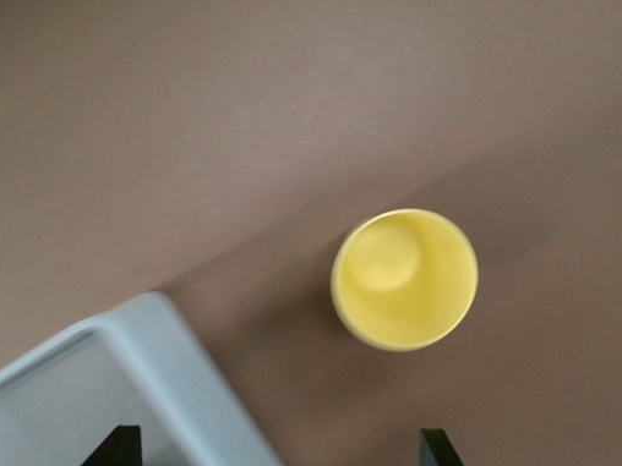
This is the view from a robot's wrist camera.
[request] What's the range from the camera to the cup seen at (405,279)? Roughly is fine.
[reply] About 34 centimetres.
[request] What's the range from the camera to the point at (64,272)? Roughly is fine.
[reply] About 34 centimetres.
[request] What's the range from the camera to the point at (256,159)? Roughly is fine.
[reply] About 33 centimetres.
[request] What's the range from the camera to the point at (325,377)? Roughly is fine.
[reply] About 35 centimetres.
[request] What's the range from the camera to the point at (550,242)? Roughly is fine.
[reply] About 34 centimetres.
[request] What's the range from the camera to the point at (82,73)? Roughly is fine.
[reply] About 32 centimetres.
